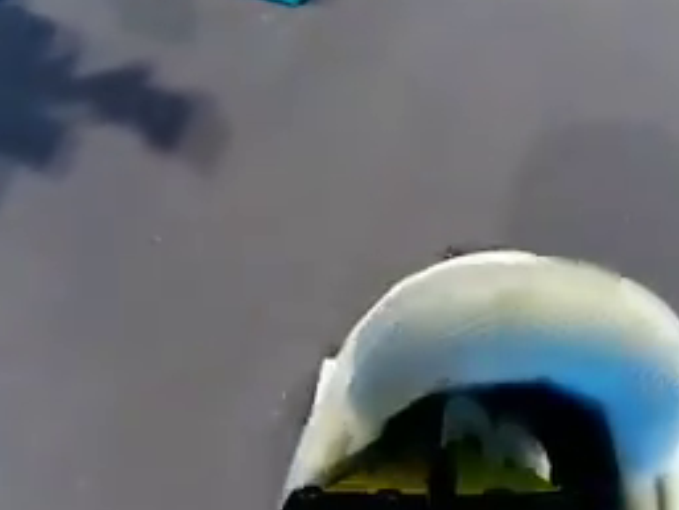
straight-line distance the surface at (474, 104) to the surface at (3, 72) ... 22.9 centimeters.
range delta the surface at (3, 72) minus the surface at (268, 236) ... 4.5 centimeters.
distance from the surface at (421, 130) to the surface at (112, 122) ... 12.7 centimeters.
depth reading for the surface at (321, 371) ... 17.3 centimeters.
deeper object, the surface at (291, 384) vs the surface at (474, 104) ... The surface at (474, 104).
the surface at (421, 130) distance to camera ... 19.8 centimeters.
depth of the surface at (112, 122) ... 21.4 centimeters.
